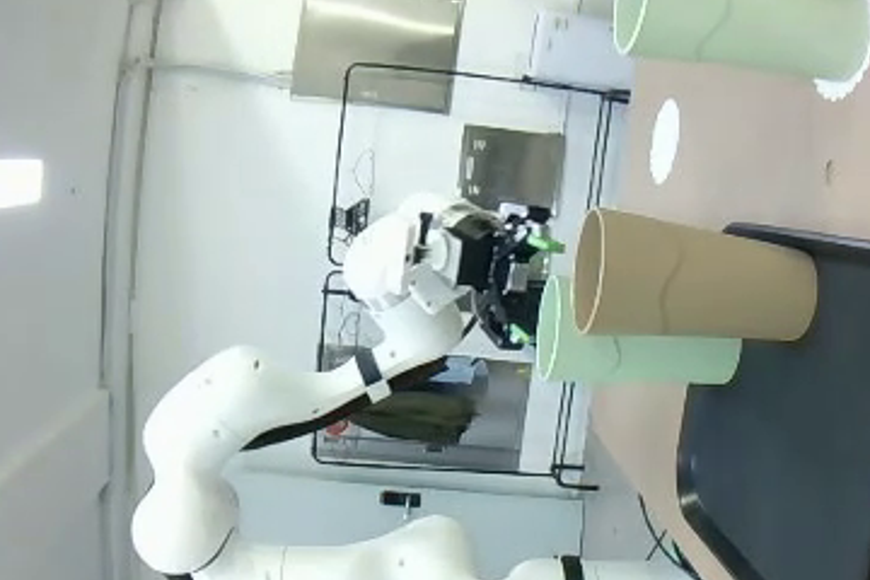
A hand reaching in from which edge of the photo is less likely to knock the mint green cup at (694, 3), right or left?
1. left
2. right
1

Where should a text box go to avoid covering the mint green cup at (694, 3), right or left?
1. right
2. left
2

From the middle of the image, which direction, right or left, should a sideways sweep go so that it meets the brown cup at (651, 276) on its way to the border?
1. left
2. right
2

